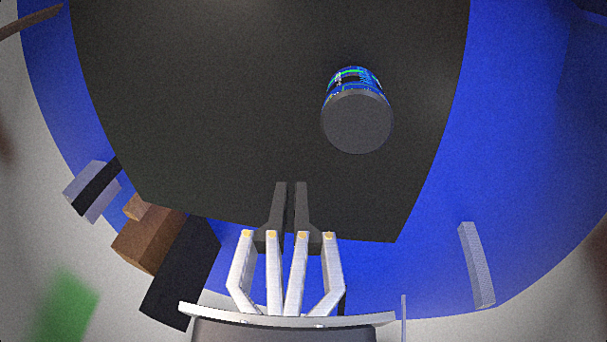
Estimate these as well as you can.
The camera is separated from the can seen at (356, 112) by 19.2 cm.
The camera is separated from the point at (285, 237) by 179.7 cm.
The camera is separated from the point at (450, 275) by 190.3 cm.
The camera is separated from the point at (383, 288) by 227.4 cm.
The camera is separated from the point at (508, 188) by 104.5 cm.
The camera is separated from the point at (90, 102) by 120.7 cm.
